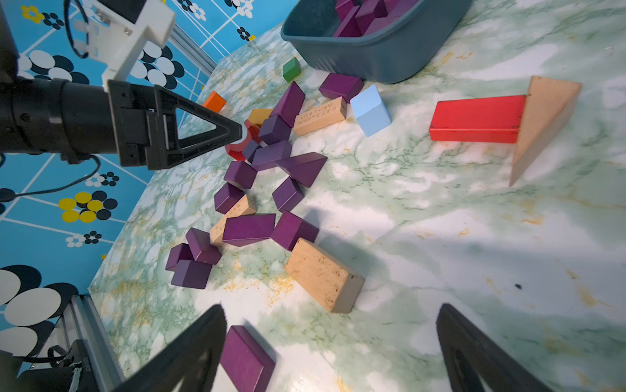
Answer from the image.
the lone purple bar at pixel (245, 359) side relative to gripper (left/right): Left
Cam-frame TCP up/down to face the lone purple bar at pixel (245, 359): Down
